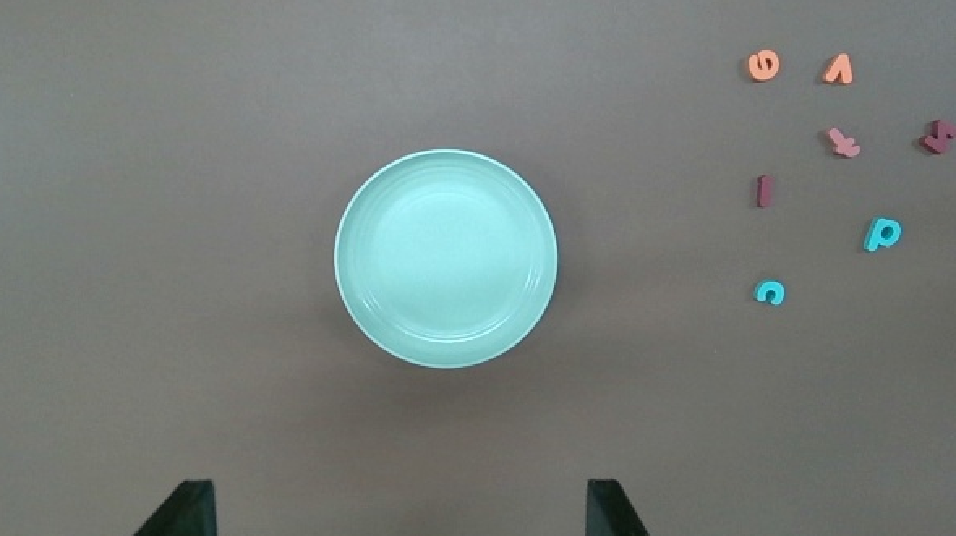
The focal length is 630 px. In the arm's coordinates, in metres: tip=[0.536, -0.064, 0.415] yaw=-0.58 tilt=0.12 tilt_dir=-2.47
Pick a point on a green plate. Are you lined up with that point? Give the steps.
Green plate: at (446, 240)
Where the gripper would land: (448, 233)
Offset right in the picture ≈ -0.001 m
Offset up in the picture ≈ -0.007 m
Picture right, in the arm's axes = (cos(yaw), sin(yaw)) = (cos(-0.58), sin(-0.58)) = (0.836, -0.548)
Picture up, in the arm's axes = (-sin(yaw), cos(yaw)) = (0.548, 0.836)
Move = offset right · picture right + offset up · picture up = -0.001 · (0.836, -0.548) + (-0.007) · (0.548, 0.836) = (-0.005, -0.005) m
Target = tip + move = (0.536, -0.064) + (-0.005, -0.005) = (0.531, -0.069) m
Length of the move = √((-0.005)² + (-0.005)²) = 0.007 m
Lined up (within 0.02 m)? 0.007 < 0.02, so yes
